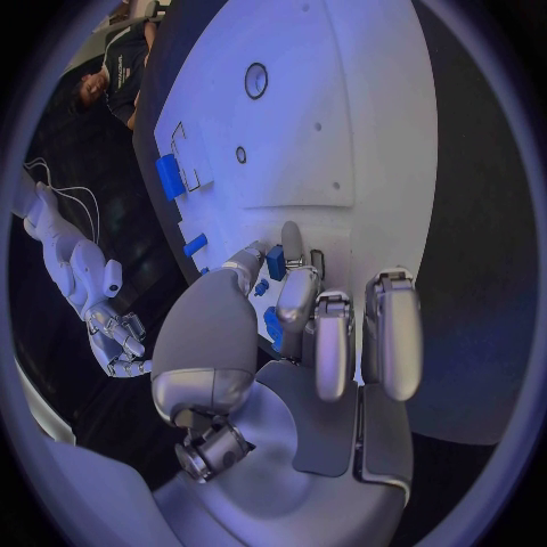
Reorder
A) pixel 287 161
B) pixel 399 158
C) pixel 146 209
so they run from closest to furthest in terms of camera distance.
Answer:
pixel 399 158 → pixel 287 161 → pixel 146 209

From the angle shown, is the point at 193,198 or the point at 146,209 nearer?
the point at 193,198

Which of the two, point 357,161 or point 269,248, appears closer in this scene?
point 357,161

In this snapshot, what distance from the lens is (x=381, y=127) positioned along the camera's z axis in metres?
0.060

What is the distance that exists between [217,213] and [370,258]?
17.8 cm

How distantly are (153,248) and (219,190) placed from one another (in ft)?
3.564

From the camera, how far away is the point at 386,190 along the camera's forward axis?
0.248ft

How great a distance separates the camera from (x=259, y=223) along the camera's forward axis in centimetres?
14.6

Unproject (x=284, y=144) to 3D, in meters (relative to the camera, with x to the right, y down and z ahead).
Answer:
(0.007, -0.074, 0.095)

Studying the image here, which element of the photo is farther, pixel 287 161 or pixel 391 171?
pixel 287 161

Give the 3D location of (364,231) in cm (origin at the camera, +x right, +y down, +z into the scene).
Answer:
(6.2, -2.4, 9.6)

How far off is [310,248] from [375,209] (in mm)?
56

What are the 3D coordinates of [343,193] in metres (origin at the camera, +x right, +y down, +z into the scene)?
(0.045, -0.042, 0.090)

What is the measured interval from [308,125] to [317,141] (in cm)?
1.1

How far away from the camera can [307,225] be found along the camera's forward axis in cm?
11.8

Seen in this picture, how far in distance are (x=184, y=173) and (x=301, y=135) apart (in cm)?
16.2

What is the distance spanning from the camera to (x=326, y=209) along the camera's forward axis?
0.105 meters

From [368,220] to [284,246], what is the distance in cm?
6.7

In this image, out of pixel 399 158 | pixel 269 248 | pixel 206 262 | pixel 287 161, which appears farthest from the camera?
pixel 206 262

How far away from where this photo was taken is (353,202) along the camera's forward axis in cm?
9.0

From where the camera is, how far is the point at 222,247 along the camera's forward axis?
0.708 feet

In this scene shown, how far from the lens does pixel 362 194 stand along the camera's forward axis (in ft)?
0.280

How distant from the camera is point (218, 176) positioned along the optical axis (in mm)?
153
